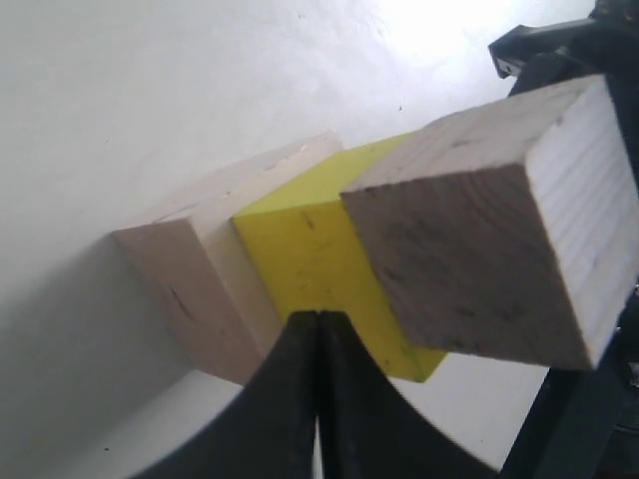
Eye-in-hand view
[request] Find the depth of pixel x=282, y=431. Tell me briefly.
[reply] Depth: 0.069 meters.
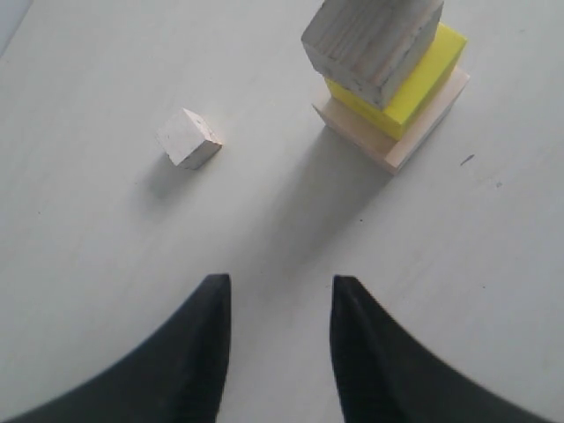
[request] Find the depth of pixel x=53, y=174. Tell me briefly.
[reply] Depth: 0.477 meters.
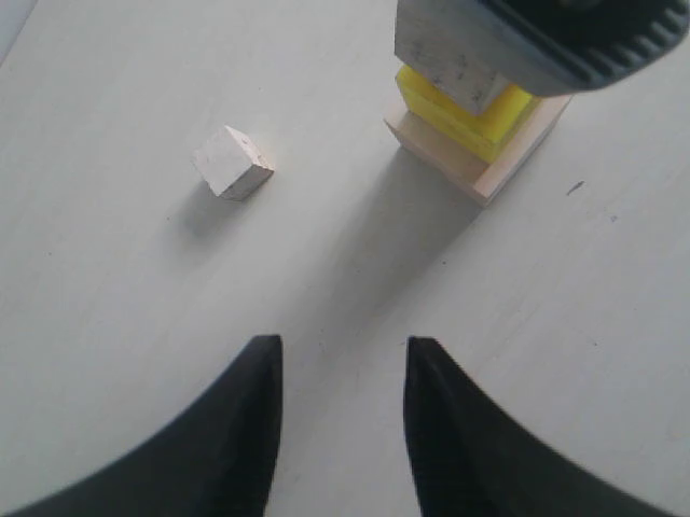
[request] Find the depth of pixel x=416, y=284. Tell me briefly.
[reply] Depth: 0.397 meters.
